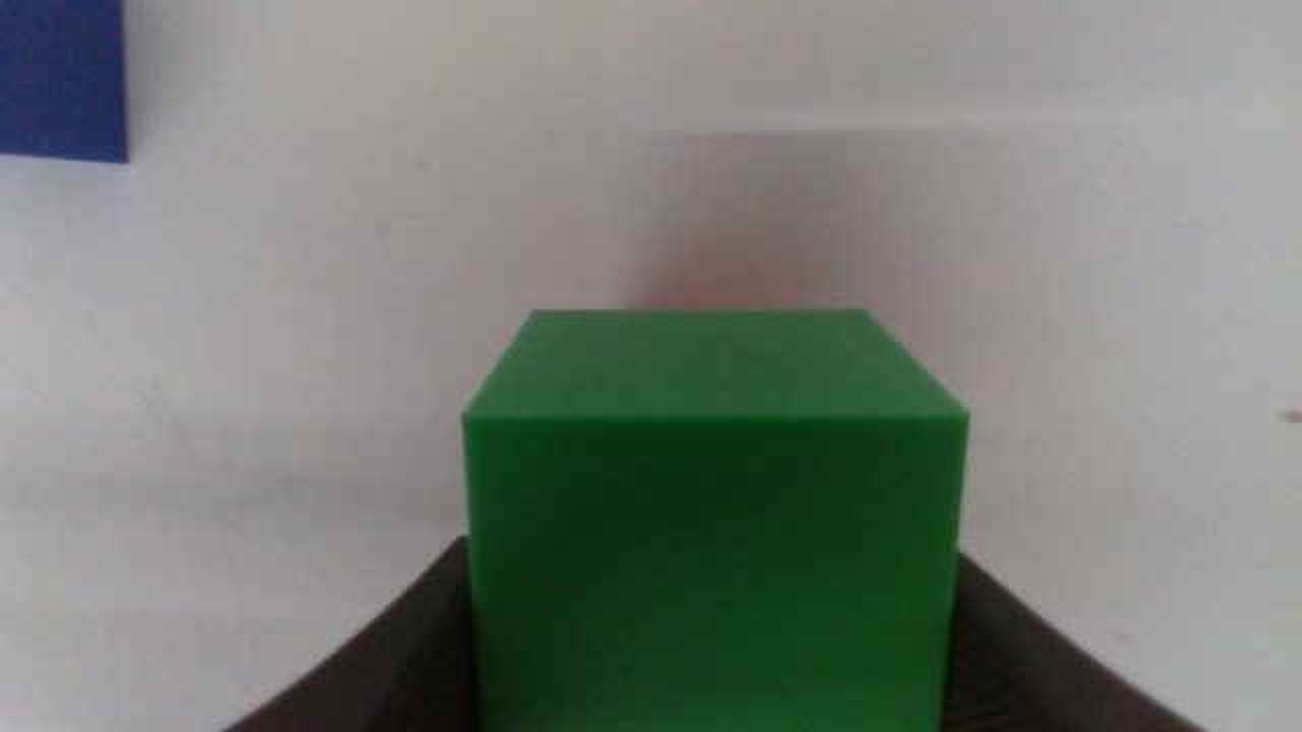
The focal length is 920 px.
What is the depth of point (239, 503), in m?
0.234
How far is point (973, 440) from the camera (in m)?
0.228
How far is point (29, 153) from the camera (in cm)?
20.7
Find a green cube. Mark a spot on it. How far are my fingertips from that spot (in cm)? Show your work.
Where the fingertips would meet: at (703, 611), depth ≈ 11.9 cm
Green cube: at (717, 450), depth ≈ 10.1 cm
Ahead = object depth − fingertip depth = 10.1 − 11.9 = -1.8 cm
Right of the fingertips ≈ 0.1 cm
Down from the fingertips ≈ -2.2 cm
Straight-line distance = √(ahead² + right² + down²) = √((-1.8)² + 0.1² + (-2.2)²) = 2.8 cm
